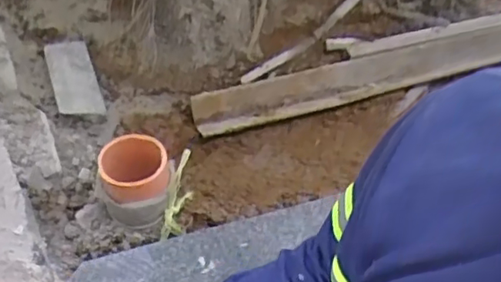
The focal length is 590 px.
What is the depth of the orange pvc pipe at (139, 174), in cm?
74.5
